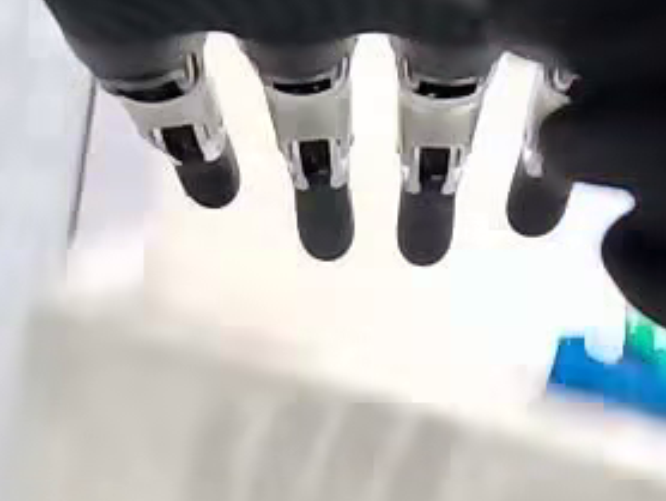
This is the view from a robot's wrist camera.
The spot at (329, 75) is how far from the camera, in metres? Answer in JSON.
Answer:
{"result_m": 0.135}
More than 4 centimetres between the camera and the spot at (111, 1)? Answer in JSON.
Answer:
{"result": true}
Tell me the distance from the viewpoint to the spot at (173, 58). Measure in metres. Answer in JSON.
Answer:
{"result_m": 0.114}
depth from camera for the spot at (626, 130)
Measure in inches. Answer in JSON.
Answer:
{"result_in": 2.6}
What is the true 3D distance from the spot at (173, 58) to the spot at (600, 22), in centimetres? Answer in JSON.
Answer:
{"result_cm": 6.9}
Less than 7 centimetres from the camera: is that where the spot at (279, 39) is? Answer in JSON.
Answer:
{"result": false}
